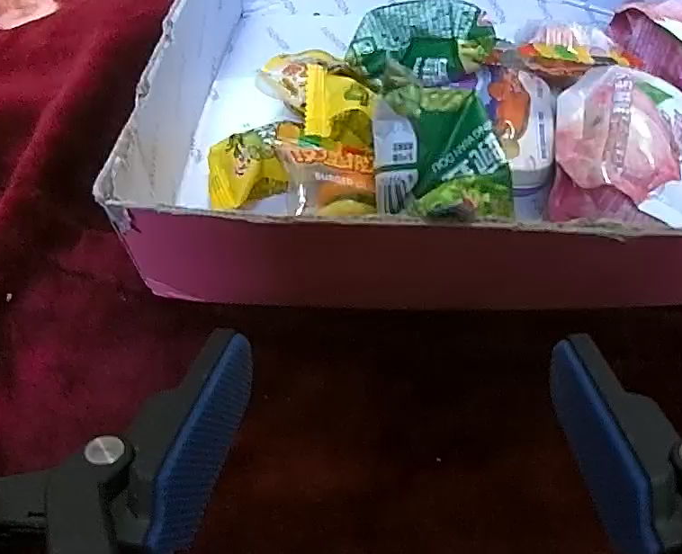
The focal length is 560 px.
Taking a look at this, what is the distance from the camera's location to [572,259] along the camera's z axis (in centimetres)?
13.3

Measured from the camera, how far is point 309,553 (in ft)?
0.426

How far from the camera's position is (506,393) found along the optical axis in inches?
6.25

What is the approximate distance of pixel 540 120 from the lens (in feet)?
0.602

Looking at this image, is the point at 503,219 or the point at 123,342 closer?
the point at 503,219

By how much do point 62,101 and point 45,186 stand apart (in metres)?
0.038

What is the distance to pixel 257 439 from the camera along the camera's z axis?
15.1cm

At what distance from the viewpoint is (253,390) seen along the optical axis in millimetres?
160

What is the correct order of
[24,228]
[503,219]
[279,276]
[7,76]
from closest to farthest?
[503,219], [279,276], [24,228], [7,76]

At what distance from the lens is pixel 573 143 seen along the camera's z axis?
0.162 meters

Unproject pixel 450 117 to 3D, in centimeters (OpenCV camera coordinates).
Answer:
(2.9, -4.2, 14.0)

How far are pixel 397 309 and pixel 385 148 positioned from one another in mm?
51

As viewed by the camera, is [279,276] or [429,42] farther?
[429,42]

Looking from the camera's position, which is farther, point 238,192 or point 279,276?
point 238,192

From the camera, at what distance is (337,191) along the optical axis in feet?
0.520

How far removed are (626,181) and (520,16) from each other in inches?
5.66

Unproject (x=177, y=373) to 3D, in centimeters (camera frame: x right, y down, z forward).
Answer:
(-4.9, 3.0, 15.9)

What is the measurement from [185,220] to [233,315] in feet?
0.164

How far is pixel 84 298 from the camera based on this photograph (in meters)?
0.169

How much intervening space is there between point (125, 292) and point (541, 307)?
0.131m

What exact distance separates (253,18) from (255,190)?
12.1 cm

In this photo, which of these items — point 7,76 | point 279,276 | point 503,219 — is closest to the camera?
point 503,219

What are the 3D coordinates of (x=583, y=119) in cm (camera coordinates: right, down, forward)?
(8.1, -5.1, 16.5)
